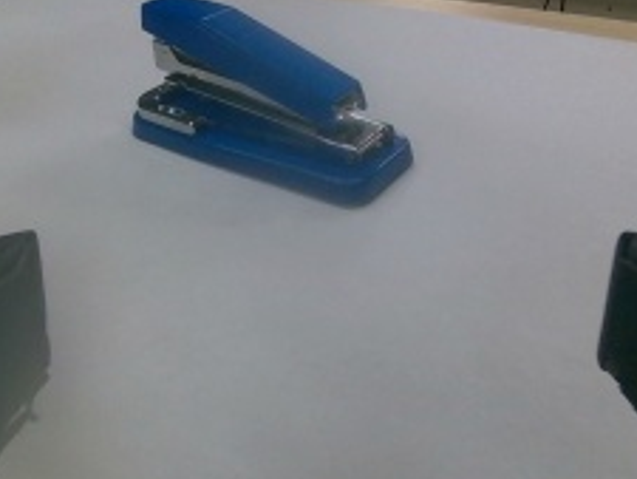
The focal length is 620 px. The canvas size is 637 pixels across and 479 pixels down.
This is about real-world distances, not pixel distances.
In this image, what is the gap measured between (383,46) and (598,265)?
0.212 meters

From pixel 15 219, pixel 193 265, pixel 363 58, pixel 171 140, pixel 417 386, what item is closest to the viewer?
pixel 417 386

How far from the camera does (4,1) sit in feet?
1.653

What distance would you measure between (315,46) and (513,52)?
0.116 meters

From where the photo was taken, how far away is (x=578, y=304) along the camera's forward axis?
0.644 feet

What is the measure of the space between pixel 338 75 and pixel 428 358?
4.88 inches

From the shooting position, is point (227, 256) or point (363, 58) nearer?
point (227, 256)

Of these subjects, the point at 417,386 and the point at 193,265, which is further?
the point at 193,265

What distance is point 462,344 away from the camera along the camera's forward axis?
185mm

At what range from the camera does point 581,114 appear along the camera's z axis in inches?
11.63

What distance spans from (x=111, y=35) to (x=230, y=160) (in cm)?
21.8

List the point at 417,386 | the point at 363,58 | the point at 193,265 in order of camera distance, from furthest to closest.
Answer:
the point at 363,58 → the point at 193,265 → the point at 417,386

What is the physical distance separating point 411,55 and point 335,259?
190mm

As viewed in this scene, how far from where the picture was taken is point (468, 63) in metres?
0.347

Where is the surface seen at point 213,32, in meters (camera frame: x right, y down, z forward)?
(-0.045, -0.088, 0.256)

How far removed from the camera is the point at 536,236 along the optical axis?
22.4cm

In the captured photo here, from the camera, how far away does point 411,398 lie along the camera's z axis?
170 mm

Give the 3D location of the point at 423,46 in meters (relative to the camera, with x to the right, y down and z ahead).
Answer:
(0.062, -0.116, 0.370)

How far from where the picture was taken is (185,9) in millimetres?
266

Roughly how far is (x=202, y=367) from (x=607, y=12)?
143.2 centimetres

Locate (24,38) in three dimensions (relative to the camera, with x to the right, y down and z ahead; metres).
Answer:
(-0.212, -0.145, 0.420)

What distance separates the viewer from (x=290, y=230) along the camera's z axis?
0.757ft
